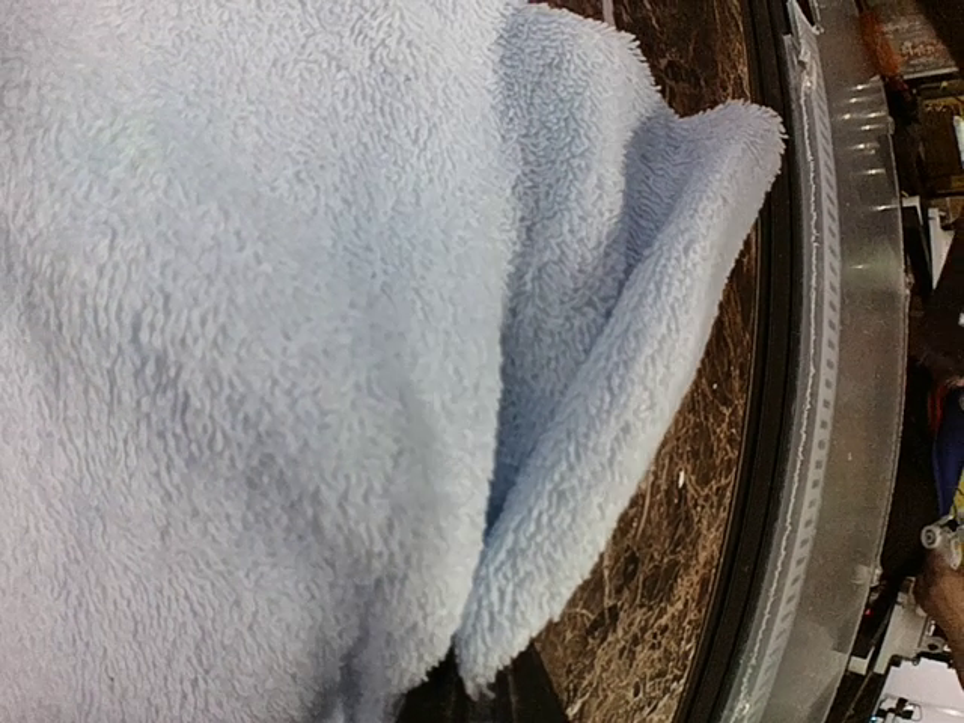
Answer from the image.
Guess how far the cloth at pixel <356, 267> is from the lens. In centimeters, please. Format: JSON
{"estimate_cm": 7.7}
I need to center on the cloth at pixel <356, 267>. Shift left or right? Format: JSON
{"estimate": "left"}
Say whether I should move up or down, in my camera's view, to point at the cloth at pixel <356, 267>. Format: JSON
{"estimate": "up"}
